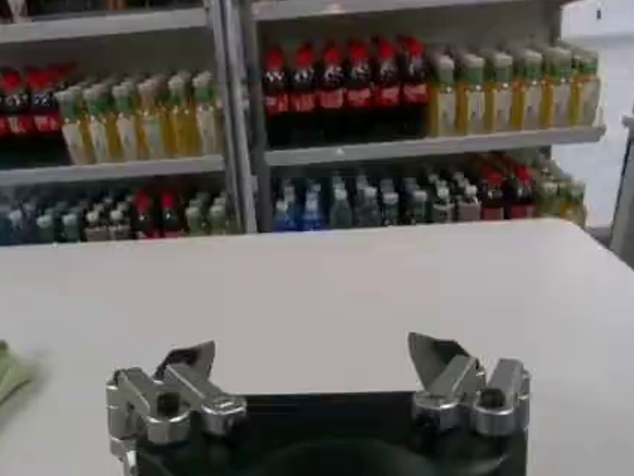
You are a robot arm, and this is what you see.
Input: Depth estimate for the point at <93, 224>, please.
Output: 1371 mm
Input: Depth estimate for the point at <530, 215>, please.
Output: 1348 mm
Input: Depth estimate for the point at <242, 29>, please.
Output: 1169 mm
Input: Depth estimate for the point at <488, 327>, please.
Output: 416 mm
